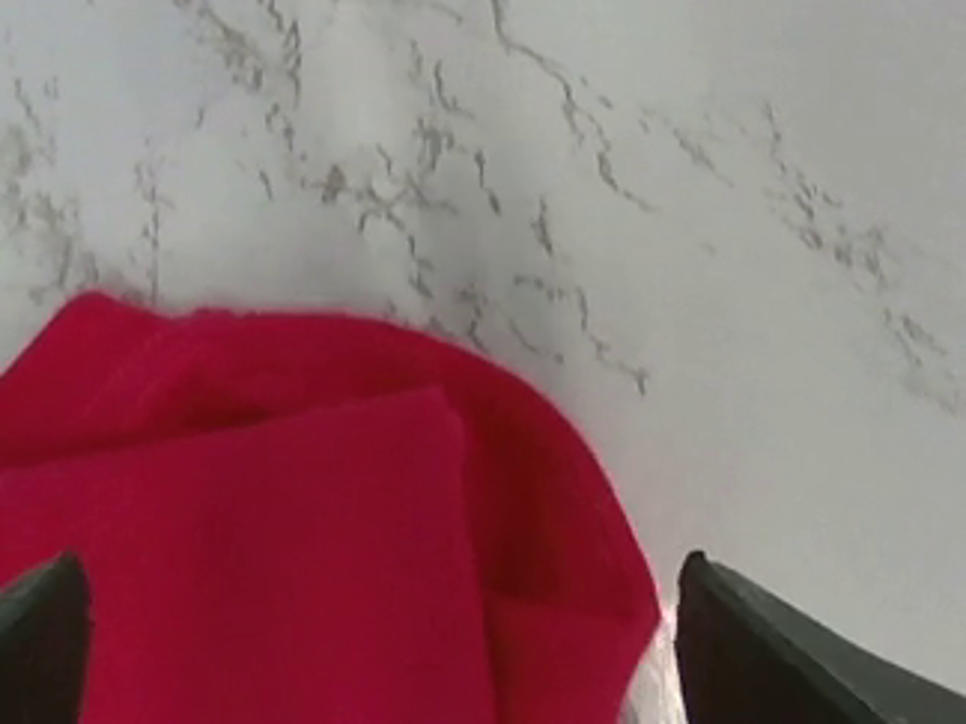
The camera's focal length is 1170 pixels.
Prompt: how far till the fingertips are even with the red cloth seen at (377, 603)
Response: 0.8 in

